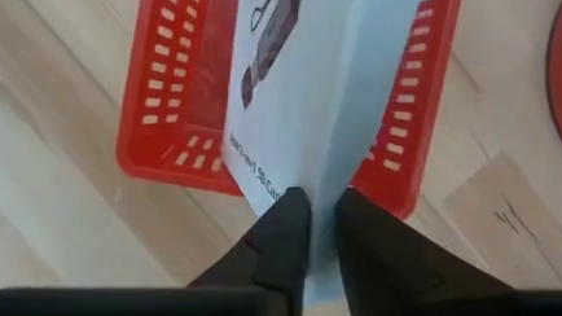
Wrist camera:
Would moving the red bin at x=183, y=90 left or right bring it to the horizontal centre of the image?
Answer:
right
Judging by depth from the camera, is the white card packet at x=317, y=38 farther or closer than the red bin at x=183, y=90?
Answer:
closer
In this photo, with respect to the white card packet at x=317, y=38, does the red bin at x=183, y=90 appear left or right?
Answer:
left
